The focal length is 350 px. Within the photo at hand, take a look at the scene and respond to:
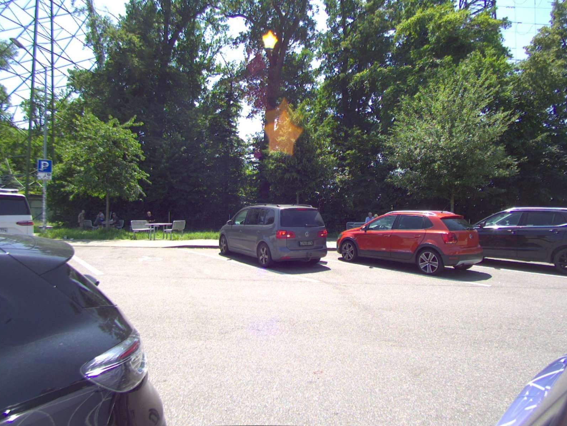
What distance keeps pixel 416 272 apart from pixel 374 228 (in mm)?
1842

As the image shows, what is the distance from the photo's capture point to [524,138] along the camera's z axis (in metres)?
21.1

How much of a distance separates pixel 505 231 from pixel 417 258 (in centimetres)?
297

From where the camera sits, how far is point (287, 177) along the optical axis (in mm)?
18264

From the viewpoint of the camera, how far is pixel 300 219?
9424 mm

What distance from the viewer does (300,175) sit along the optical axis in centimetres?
1790

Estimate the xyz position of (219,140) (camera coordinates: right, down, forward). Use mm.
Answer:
(-4824, -5260, 26011)

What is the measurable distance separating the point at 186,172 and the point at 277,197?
23.8 feet

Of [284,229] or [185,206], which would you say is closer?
[284,229]

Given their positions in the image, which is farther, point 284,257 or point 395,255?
point 395,255

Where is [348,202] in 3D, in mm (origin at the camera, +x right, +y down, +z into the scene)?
(4660, -718, 25917)

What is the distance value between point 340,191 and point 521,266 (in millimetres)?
15849

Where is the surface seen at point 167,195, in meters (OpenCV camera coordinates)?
(-8.99, -1.27, 26.61)

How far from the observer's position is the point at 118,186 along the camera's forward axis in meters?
17.5

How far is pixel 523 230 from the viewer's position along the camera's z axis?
9.65 meters

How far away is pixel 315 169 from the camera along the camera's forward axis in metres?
18.3

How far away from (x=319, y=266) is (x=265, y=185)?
60.9ft

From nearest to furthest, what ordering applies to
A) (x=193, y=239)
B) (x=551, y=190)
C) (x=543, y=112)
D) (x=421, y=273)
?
(x=421, y=273), (x=193, y=239), (x=551, y=190), (x=543, y=112)

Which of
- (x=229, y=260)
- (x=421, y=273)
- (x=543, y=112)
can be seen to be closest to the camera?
(x=421, y=273)

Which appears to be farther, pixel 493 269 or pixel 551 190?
pixel 551 190

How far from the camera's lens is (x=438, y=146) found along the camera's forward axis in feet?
57.9

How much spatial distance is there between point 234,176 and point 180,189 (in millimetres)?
4558

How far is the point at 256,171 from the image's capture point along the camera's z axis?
102 feet
